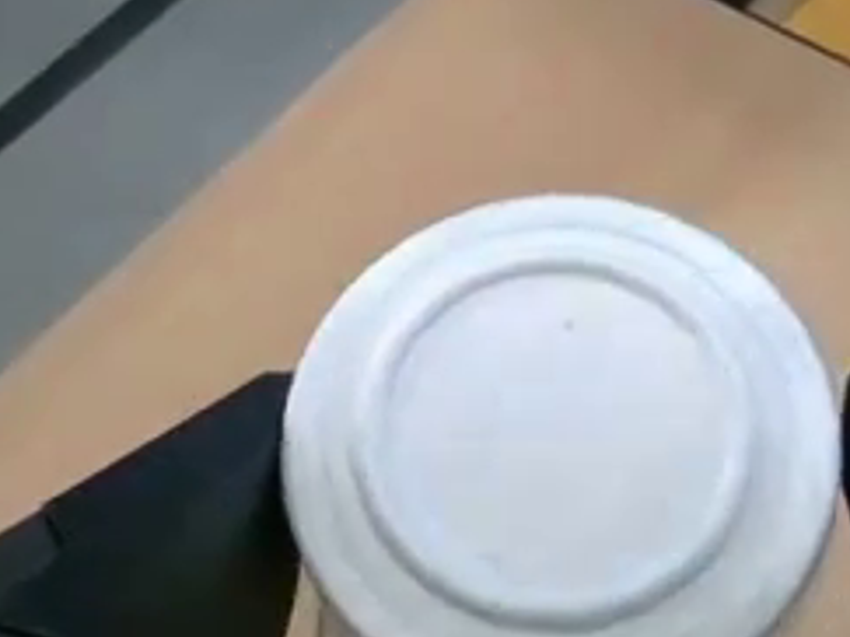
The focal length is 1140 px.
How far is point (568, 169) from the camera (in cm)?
23.5
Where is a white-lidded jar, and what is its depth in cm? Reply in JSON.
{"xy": [564, 421], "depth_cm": 9.3}
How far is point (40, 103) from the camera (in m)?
1.581
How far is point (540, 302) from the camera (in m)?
0.099
